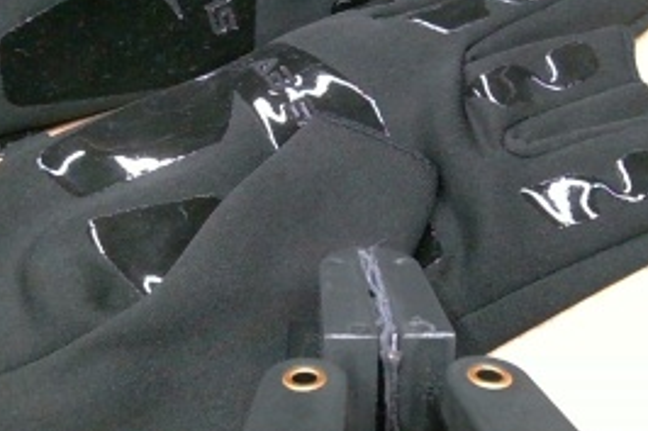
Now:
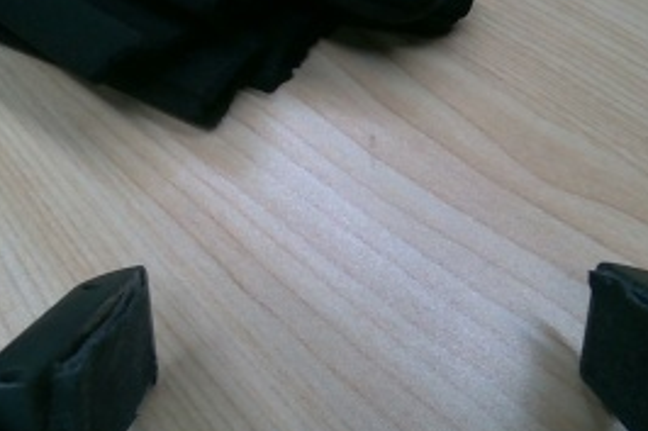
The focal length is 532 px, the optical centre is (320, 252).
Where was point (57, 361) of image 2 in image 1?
on the gripper
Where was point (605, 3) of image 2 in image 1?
out of view
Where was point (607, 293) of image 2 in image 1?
on the gripper
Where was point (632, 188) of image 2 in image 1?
out of view
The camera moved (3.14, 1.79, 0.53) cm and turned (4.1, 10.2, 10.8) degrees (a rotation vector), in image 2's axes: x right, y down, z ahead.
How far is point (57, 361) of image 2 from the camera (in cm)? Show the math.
Same point in image 1: it moves with the camera, so can't triangulate
Estimated depth ≈ 6.0 cm
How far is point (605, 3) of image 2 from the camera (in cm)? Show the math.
Same point in image 1: out of view, so can't triangulate
Estimated depth ≈ 15.4 cm
